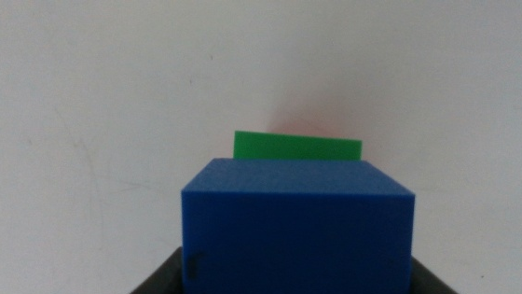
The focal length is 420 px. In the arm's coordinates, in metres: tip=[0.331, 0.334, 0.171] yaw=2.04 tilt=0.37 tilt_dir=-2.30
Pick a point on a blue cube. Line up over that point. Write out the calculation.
Blue cube: at (298, 225)
Going straight down, the gripper lands at: (290, 279)
Gap right in the image ≈ 0.004 m
Gap up in the image ≈ 0.018 m
Image right, in the arm's axes = (cos(yaw), sin(yaw)) = (cos(2.04), sin(2.04)) = (-0.452, 0.892)
Image up, in the arm's axes = (-sin(yaw), cos(yaw)) = (-0.892, -0.452)
Move = gap right × image right + gap up × image up = 0.004 × (-0.452, 0.892) + 0.018 × (-0.892, -0.452) = (-0.018, -0.005) m
Goal = tip + move = (0.331, 0.334) + (-0.018, -0.005) = (0.313, 0.329) m
Length of the move = √((-0.018)² + (-0.005)²) = 0.019 m
Lined up to begin with (within 0.02 m)? 0.019 < 0.02, so yes
